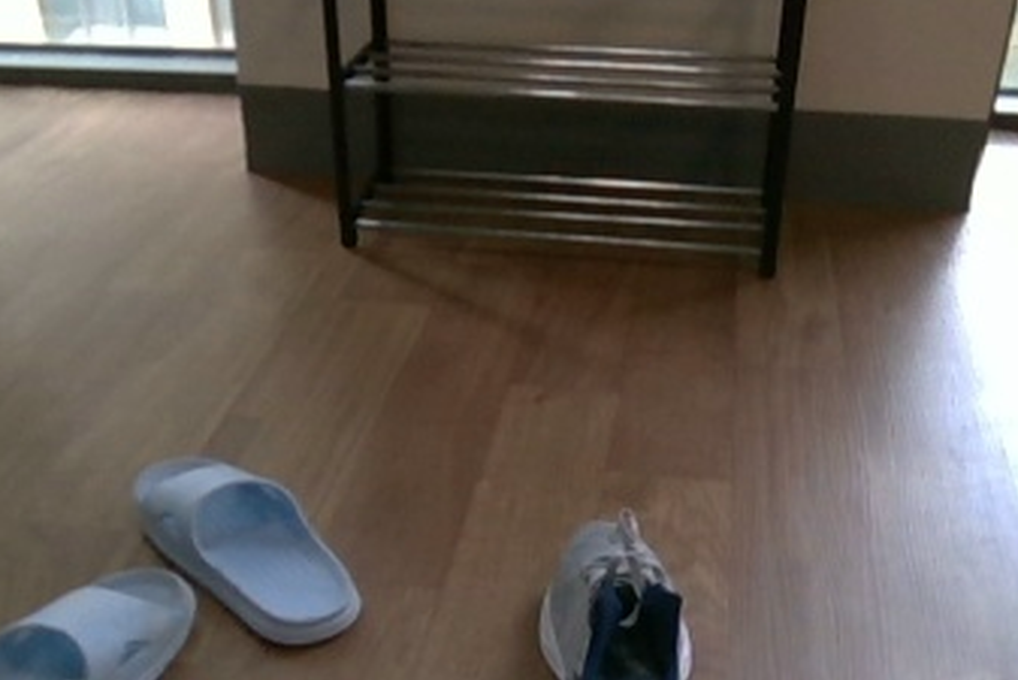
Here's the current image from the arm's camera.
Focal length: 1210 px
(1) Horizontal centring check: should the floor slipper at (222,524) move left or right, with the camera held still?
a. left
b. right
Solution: b.
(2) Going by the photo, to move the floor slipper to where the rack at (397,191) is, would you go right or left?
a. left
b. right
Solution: b.
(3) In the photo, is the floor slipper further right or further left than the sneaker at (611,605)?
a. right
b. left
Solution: b.
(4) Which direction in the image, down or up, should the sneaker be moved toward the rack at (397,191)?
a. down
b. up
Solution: b.
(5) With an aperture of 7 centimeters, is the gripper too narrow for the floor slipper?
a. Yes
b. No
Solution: a.
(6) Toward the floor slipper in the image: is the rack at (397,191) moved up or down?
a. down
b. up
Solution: a.
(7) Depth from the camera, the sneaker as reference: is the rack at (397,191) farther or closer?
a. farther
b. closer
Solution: a.
